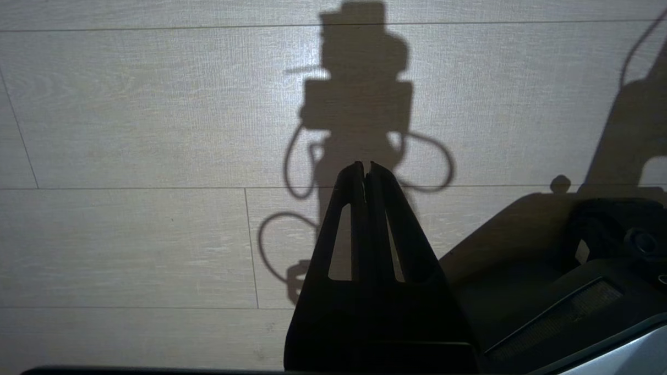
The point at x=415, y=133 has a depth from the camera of 45 cm.
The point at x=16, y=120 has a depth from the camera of 45 cm.
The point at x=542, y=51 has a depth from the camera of 41 cm.
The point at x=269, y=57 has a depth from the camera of 42 cm.
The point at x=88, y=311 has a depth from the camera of 56 cm.
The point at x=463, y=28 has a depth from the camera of 40 cm.
